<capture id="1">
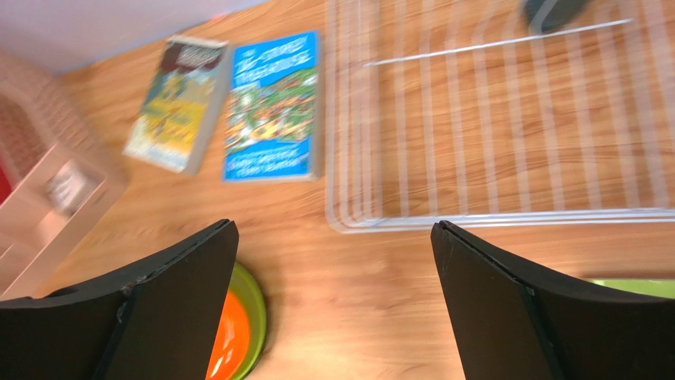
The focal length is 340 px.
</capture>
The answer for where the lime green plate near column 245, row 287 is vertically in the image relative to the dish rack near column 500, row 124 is down.
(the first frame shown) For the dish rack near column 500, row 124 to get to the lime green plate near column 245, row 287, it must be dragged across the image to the left.
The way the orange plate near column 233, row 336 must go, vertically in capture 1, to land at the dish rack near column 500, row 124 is up.
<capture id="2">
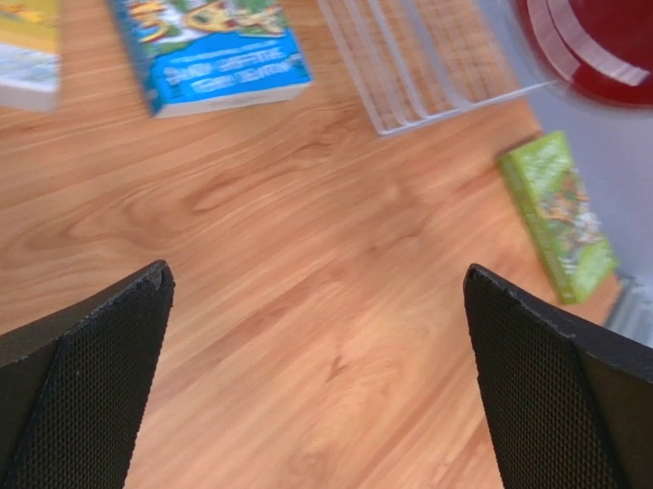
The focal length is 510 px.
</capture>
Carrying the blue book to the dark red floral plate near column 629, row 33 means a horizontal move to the right in the frame.
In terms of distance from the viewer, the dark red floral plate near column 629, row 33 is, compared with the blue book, closer.
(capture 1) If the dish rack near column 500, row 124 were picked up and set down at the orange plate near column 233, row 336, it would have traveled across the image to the left.
